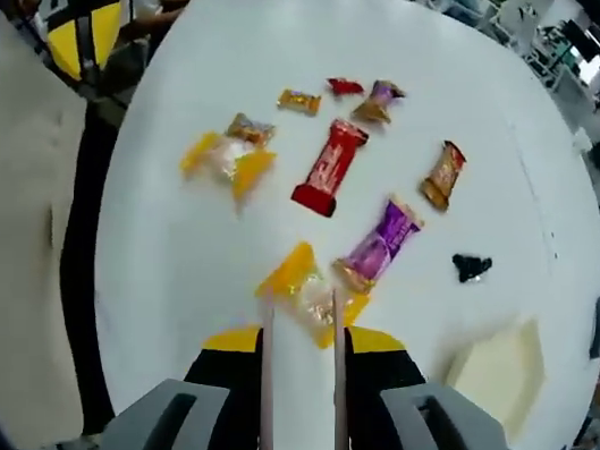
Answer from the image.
[INFO] the table at column 221, row 61 camera distance: 246 mm.
[INFO] distance from the yellow snack at column 304, row 293 to the spot at pixel column 217, row 77: 256 mm.
[INFO] deeper of the yellow snack at column 304, row 293 and the spot at pixel column 217, row 77: The spot at pixel column 217, row 77.
[INFO] camera-nearest of the spot at pixel column 269, row 347 and the spot at pixel column 360, row 236: The spot at pixel column 269, row 347.
